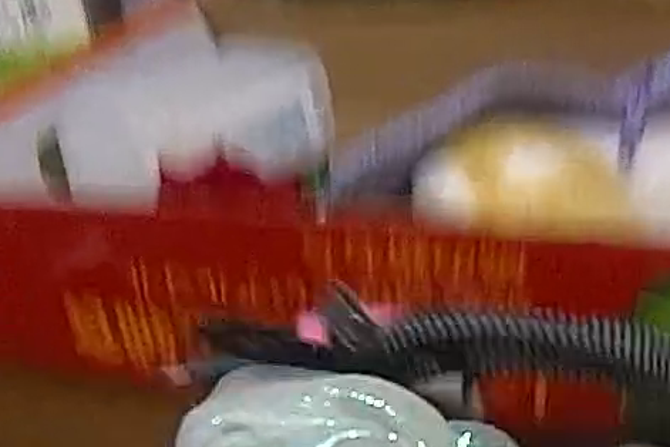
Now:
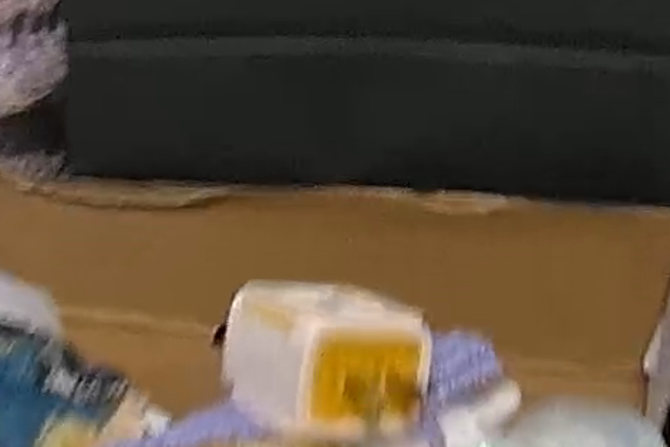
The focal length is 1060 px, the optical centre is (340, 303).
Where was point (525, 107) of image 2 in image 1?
out of view
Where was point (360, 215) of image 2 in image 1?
[582, 6]
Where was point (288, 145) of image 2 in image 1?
out of view
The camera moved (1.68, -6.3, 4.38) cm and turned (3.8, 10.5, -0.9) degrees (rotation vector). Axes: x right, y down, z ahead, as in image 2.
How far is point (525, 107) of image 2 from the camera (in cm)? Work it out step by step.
Same point in image 1: out of view, so can't triangulate
Estimated depth ≈ 39.8 cm
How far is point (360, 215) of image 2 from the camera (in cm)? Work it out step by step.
Same point in image 1: (582, 6)
Lens distortion: too large to triangulate
Estimated depth ≈ 40.8 cm
